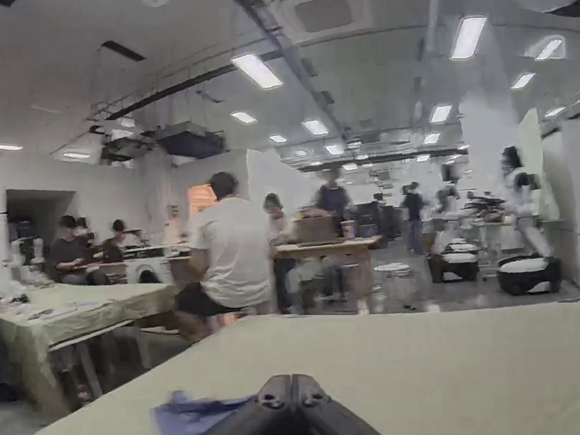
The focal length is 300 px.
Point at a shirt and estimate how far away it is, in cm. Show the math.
Pixel: (232, 229)
Opposite edges: (227, 197), (230, 307)
Size in pixels = sqrt((230 - 227)**2 + (307 - 197)**2) = 110 px
Actual size ~ 64.4 cm
Distance = focal length * actual size / size in pixels = 300 * 64.4 / 110 = 175.6 cm
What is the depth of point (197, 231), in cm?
168.0
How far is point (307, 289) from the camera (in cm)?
335.5
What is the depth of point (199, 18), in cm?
441.9
